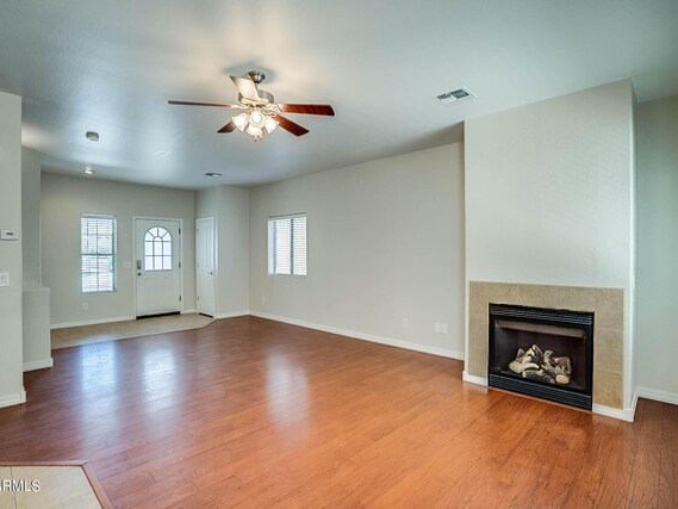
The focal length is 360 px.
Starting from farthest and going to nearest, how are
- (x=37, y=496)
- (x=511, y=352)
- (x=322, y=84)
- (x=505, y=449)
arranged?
(x=511, y=352) → (x=322, y=84) → (x=505, y=449) → (x=37, y=496)

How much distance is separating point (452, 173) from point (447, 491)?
357 centimetres

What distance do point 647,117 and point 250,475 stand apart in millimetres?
4472

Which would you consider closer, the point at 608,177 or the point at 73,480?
the point at 73,480

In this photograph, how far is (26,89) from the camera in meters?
3.05

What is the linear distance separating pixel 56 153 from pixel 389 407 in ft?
17.8

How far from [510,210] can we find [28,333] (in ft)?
17.7

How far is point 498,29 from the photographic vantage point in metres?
2.25

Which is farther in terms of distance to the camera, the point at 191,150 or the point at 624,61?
the point at 191,150

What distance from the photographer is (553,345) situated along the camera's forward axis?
11.0ft

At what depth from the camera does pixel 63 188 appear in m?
6.40

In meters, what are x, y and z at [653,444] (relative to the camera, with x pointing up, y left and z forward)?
(-1.33, -2.21, 2.56)

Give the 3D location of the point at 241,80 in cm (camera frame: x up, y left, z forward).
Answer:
(117, 66, 243)

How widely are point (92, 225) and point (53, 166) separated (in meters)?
1.37

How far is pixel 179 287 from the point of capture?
7868 millimetres

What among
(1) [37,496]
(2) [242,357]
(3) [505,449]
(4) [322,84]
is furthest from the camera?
(2) [242,357]

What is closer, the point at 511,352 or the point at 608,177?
the point at 608,177

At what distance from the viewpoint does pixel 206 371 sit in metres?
4.12

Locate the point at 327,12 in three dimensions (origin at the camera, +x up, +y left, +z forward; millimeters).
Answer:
(1392, 70, 2077)

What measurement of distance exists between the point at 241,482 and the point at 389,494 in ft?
2.84

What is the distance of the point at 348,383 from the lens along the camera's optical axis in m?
3.75

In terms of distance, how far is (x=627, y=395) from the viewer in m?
2.92

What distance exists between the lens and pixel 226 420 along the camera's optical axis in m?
2.92
